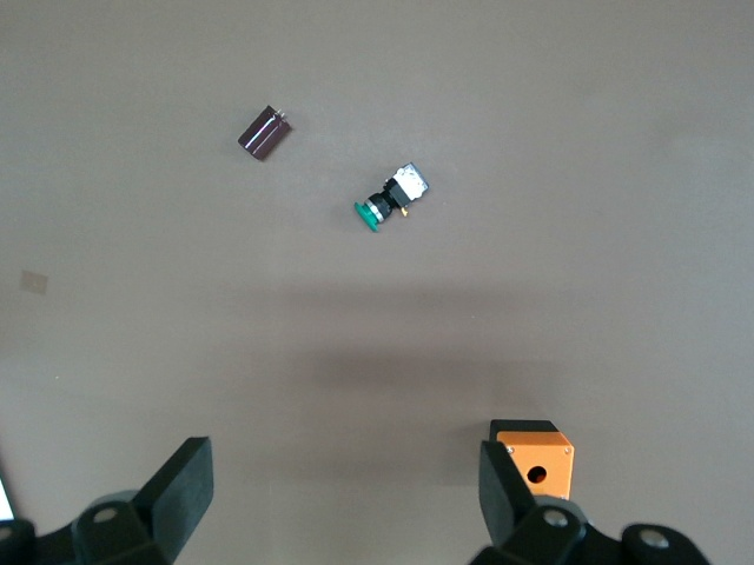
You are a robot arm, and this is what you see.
Q: To slide the orange box @ (536,462) toward the centre of the photo, which side of it should I push, left or right?
A: right
Q: Should I advise someone starting from the dark block @ (264,131) to search to the left in the image for the green-capped button @ (388,199)?
A: no
Q: If the dark block @ (264,131) is pushed straight away from the green-capped button @ (388,199), which way does the dark block @ (264,131) slide in the image, left or right?
A: left
